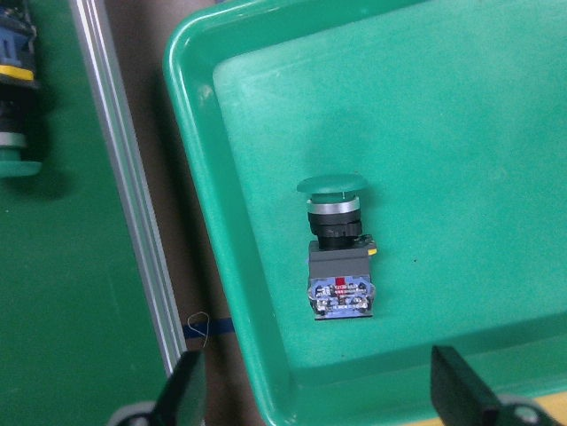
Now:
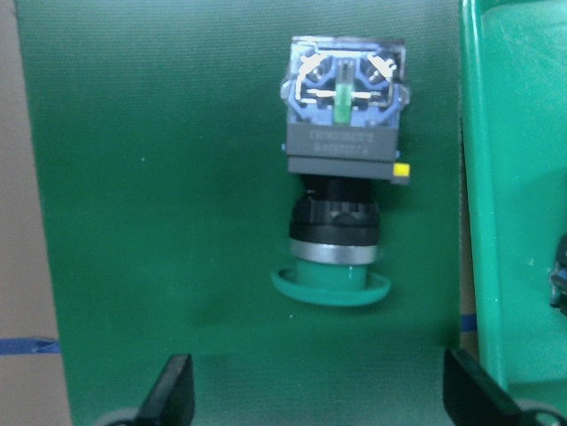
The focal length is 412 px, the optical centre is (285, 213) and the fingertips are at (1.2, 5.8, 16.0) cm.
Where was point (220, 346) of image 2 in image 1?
out of view
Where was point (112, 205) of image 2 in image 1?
out of view
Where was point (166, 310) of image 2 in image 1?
out of view
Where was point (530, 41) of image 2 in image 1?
[256, 83]
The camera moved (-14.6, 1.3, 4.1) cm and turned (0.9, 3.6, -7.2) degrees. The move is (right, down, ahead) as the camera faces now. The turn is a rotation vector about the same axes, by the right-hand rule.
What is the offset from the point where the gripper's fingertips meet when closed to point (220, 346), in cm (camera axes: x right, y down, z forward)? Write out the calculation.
Match in image 1: out of view, so can't triangulate
Depth by eye: about 15.4 cm
Right of the camera = (x - centre x) * depth / focal length = (220 - 285) * 15.4 / 412 = -2.4 cm
Down from the camera = (y - centre y) * depth / focal length = (346 - 213) * 15.4 / 412 = 5.0 cm
Offset = (right, down, depth) - fingertips = (-2.4, 5.0, 15.4) - (1.2, 5.8, 16.0) = (-3.6, -0.8, -0.6) cm
Would closing now pinch that exact spot? maybe
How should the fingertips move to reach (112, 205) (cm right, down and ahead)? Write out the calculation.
Match in image 1: out of view, so can't triangulate
Depth by eye: about 14.7 cm
Right of the camera = (x - centre x) * depth / focal length = (112 - 285) * 14.7 / 412 = -6.2 cm
Down from the camera = (y - centre y) * depth / focal length = (205 - 213) * 14.7 / 412 = -0.3 cm
Offset = (right, down, depth) - fingertips = (-6.2, -0.3, 14.7) - (1.2, 5.8, 16.0) = (-7.4, -6.1, -1.3) cm
Would closing now pinch that exact spot? no
